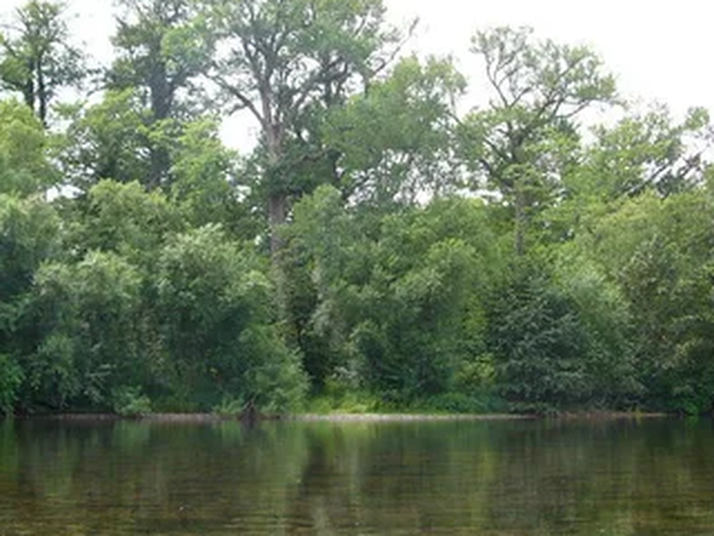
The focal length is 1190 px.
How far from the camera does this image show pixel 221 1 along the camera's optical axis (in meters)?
66.4

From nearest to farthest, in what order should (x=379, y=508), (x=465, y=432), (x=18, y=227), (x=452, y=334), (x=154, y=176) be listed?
1. (x=379, y=508)
2. (x=465, y=432)
3. (x=18, y=227)
4. (x=452, y=334)
5. (x=154, y=176)

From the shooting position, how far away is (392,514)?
1578cm

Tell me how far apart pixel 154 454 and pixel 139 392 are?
2529cm

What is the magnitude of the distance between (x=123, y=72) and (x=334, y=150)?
62.2 ft

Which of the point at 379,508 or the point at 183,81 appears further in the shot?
the point at 183,81

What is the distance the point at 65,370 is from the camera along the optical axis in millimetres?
49749

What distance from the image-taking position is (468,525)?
14.6 m

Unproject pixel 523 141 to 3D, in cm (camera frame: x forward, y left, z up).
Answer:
(7934, -1117, 849)

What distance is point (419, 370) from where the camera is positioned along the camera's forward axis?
6030 cm

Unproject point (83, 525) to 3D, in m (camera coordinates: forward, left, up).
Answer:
(14.26, 3.23, -3.04)

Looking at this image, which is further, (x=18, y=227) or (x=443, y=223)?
(x=443, y=223)

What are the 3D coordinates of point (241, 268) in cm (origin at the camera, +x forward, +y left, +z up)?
(5580, 541, 1)

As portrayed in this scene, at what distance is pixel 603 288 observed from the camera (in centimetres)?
6318

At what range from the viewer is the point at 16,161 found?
6261 centimetres

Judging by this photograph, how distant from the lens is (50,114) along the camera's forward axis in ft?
258

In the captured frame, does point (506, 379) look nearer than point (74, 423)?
No

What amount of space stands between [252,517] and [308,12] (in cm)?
5349

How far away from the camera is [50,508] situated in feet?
52.7

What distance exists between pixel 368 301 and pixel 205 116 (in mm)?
16511

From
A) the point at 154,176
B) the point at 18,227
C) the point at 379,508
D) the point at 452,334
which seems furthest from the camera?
the point at 154,176

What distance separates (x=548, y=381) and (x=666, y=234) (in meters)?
12.5

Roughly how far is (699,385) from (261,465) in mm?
45071
